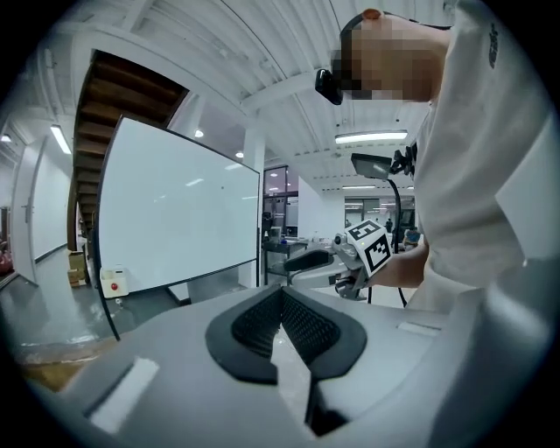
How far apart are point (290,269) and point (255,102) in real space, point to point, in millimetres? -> ~2001 mm
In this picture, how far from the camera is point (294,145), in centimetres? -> ~264.2 cm
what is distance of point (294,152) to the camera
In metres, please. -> ~2.916 m
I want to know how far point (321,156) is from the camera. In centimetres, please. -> ~279.2 cm
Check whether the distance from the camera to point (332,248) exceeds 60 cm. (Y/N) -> N
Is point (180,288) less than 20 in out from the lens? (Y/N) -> N
